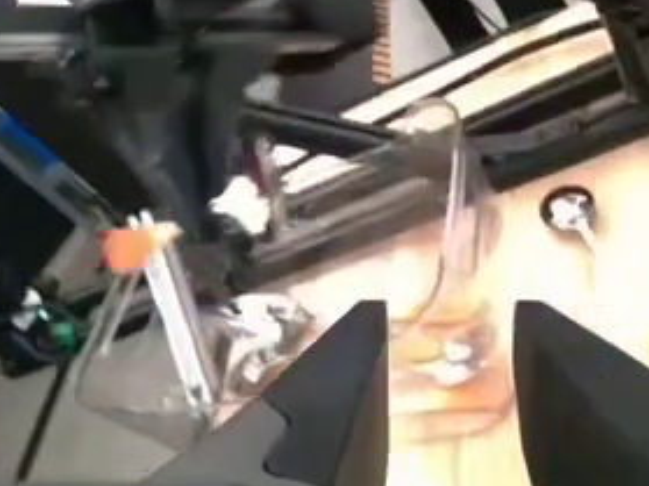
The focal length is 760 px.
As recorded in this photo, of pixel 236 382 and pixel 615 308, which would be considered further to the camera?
pixel 236 382

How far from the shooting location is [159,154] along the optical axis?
28.4cm

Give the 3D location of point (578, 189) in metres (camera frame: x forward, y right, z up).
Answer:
(0.462, 0.160, 0.034)

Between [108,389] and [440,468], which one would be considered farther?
[108,389]

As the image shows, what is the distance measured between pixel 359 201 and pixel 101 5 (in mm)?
335

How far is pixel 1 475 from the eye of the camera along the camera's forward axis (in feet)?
7.510

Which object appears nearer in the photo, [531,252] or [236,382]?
[531,252]

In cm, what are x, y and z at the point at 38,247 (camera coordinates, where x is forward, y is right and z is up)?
(271.1, -99.1, -1.3)

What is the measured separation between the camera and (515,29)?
61.5 cm

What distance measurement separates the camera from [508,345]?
0.424m

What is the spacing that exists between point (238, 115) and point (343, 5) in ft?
0.228

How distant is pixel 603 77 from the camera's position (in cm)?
48.6

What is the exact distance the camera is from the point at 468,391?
419 millimetres

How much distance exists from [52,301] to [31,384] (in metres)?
1.965

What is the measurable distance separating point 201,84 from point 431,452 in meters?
0.242

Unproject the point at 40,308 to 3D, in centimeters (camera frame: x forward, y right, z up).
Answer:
(72.6, -26.2, -6.0)

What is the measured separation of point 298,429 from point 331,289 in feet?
1.602

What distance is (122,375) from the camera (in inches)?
21.86

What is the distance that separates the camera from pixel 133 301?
0.555m

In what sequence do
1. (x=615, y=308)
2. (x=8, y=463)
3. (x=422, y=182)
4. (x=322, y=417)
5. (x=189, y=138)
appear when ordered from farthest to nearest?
1. (x=8, y=463)
2. (x=422, y=182)
3. (x=615, y=308)
4. (x=189, y=138)
5. (x=322, y=417)

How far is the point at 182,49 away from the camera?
0.275 meters

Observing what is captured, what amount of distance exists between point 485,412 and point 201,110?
231mm

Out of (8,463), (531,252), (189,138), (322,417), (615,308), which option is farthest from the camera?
(8,463)
